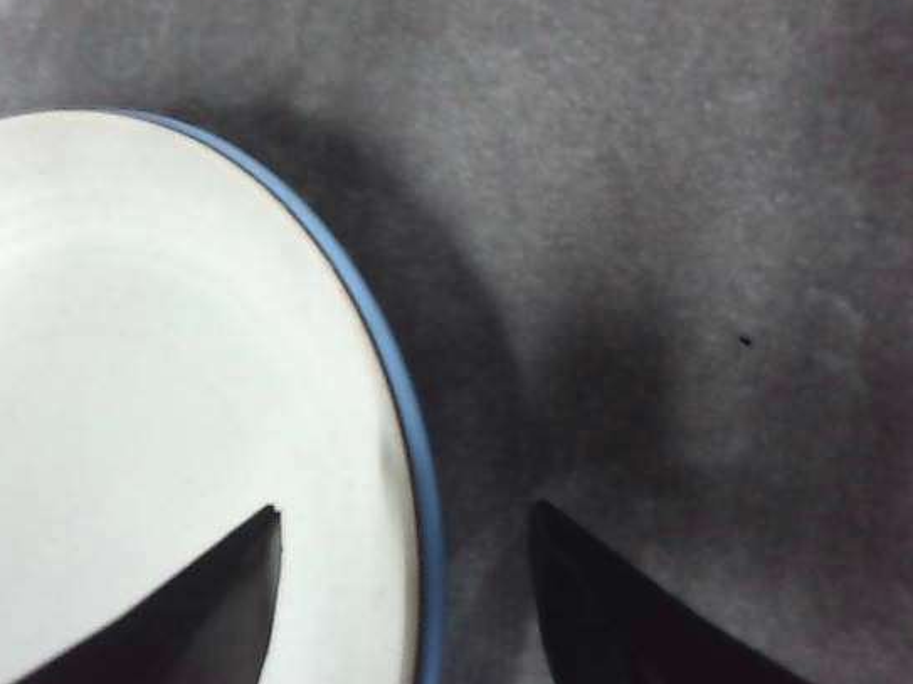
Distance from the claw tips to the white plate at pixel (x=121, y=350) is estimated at ten centimetres.
